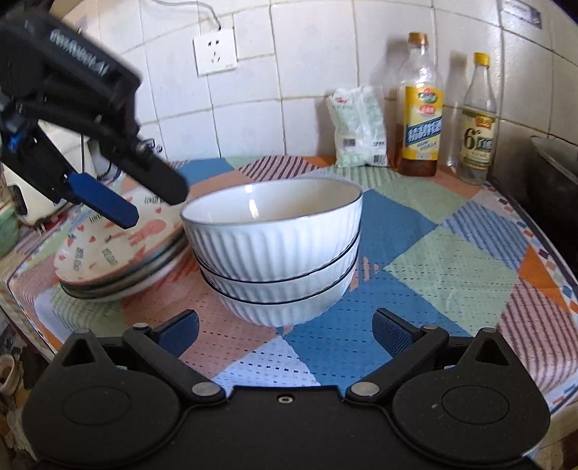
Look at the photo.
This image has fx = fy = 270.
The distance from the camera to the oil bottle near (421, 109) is 35.8 centimeters.
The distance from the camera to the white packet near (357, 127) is 42.4 centimeters.
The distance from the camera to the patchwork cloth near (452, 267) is 24.3 centimeters.
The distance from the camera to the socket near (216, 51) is 42.2 centimeters.
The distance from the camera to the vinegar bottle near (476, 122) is 33.8 centimeters.
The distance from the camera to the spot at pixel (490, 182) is 41.1 centimeters.
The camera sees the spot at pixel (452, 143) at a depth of 43.6 centimeters.
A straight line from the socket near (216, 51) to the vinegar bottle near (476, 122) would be 51.0 centimeters long.
